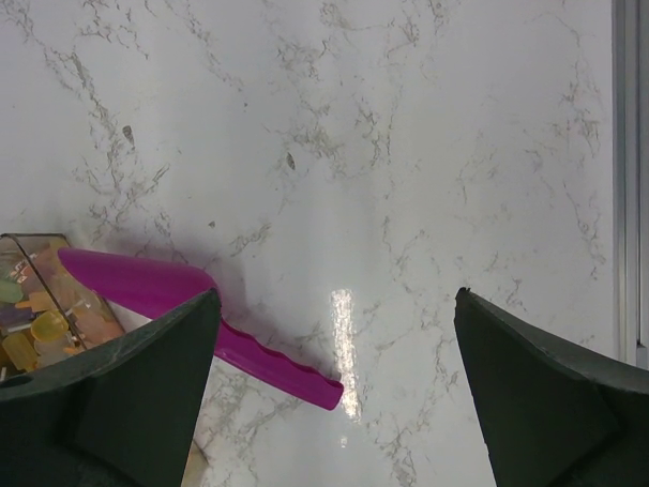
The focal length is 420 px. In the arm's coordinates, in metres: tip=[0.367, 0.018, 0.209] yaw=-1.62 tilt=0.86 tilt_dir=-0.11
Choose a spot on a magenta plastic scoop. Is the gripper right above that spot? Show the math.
Magenta plastic scoop: at (148, 287)
Where the gripper would land: (321, 267)
Gap right in the image ~ -0.121 m
Gap up in the image ~ -0.009 m
Image right, in the arm's axes = (cos(yaw), sin(yaw)) = (cos(-1.62), sin(-1.62)) = (-0.049, -0.999)
Image up, in the arm's axes = (-sin(yaw), cos(yaw)) = (0.999, -0.049)
Move = gap right * image right + gap up * image up = -0.121 * (-0.049, -0.999) + (-0.009) * (0.999, -0.049) = (-0.003, 0.121) m
New position = tip + move = (0.367, 0.018) + (-0.003, 0.121) = (0.364, 0.139) m
Length of the move = sqrt((-0.003)**2 + 0.121**2) = 0.121 m
Lined up (within 0.02 m)? 0.121 >= 0.02, so no
